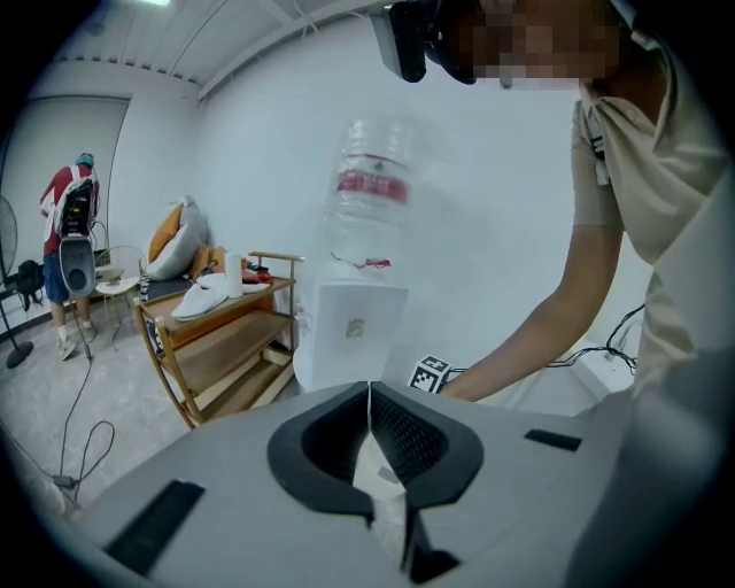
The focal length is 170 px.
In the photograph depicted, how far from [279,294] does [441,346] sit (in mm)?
1034

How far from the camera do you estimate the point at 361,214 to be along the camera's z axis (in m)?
0.429

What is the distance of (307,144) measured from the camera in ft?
2.592

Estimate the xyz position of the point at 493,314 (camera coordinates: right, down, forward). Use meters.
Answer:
(0.568, 0.088, 0.676)

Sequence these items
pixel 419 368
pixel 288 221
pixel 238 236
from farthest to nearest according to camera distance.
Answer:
pixel 238 236
pixel 288 221
pixel 419 368

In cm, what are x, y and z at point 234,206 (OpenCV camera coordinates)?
(-107.1, -71.9, 111.3)

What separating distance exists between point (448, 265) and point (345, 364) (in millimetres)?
578

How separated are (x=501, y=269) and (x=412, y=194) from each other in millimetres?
495

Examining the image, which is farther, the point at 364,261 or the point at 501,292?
the point at 501,292

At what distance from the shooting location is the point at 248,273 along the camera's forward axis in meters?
0.725

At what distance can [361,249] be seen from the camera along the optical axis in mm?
470

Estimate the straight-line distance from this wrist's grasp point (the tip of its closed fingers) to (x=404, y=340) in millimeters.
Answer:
793

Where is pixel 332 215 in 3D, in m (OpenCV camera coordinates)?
(-0.096, -0.222, 0.455)

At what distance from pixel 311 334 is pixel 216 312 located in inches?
14.66

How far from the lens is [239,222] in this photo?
44.11 inches

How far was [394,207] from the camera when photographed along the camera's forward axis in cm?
45.0

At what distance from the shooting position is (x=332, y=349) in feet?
1.597

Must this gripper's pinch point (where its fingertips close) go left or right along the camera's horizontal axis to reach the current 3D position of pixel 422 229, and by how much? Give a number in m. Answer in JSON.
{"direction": "right", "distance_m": 0.232}

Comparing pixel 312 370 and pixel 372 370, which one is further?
pixel 372 370

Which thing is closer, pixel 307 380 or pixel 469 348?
pixel 307 380

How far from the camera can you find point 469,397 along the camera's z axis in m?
0.283

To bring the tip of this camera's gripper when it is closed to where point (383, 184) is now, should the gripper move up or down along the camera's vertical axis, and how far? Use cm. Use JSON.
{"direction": "up", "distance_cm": 33.8}

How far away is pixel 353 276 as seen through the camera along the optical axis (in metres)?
0.488

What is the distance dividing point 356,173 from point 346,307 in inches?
13.86

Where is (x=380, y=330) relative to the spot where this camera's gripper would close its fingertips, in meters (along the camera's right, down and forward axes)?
(0.036, 0.061, 0.434)

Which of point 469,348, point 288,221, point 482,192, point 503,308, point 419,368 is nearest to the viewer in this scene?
point 419,368

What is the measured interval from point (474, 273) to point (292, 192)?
3.519 ft
